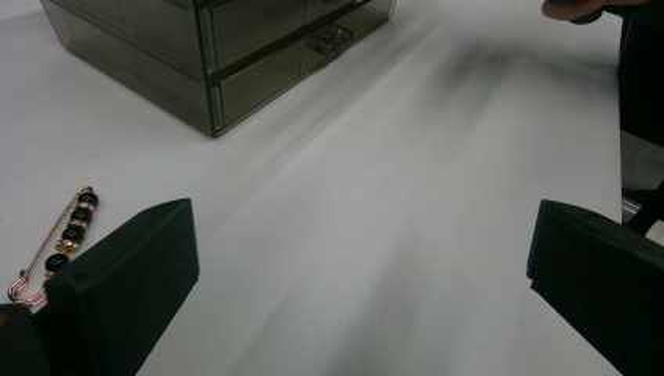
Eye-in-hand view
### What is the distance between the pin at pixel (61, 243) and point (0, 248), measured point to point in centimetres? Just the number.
2.5

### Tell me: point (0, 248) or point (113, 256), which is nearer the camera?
point (113, 256)

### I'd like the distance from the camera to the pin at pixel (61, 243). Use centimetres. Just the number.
13.3

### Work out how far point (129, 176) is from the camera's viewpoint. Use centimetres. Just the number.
16.6

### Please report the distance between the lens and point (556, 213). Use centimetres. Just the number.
7.1

